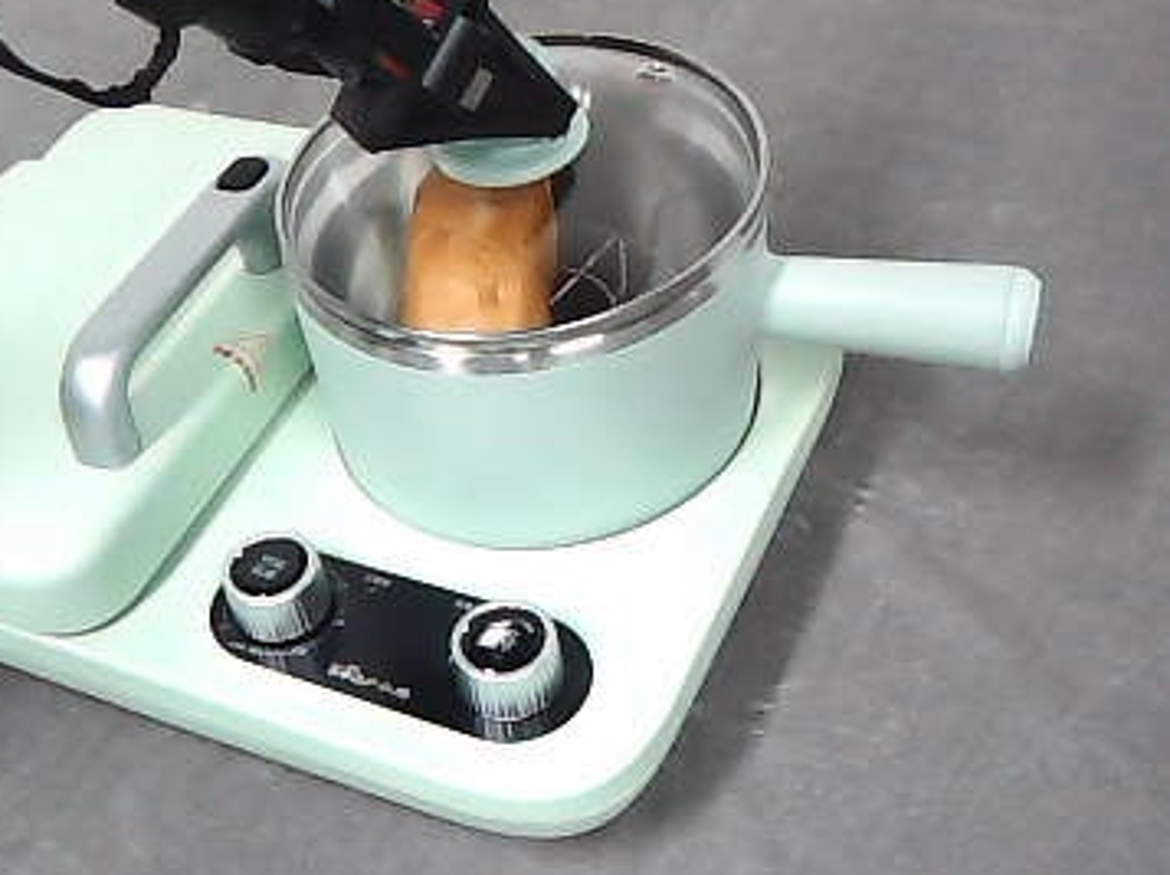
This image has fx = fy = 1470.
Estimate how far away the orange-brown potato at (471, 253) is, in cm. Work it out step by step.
Actual span ≈ 4.6 cm
Edge pixels: (411, 248), (554, 261)
Apparent span = sqrt((554 - 411)^2 + (261 - 248)^2) = 144 px
Depth = focal length * actual span / apparent span = 1470 * 4.6 / 144 = 47.0 cm
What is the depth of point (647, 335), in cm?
43.3
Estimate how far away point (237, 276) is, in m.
0.539
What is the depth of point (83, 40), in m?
0.876
